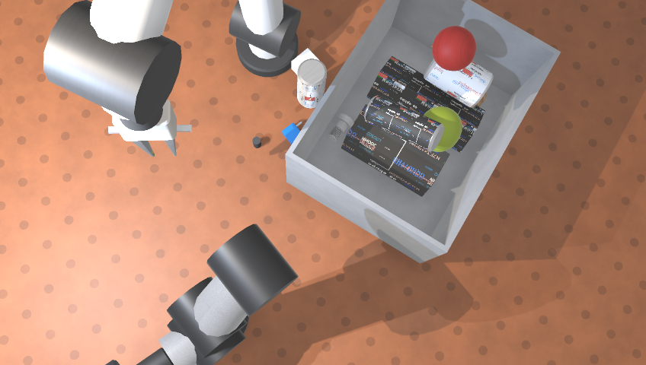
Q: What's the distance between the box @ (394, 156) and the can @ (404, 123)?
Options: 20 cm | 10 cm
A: 10 cm
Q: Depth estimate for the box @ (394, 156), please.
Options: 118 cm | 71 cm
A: 118 cm
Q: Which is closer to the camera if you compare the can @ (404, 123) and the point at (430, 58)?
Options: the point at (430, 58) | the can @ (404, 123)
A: the can @ (404, 123)
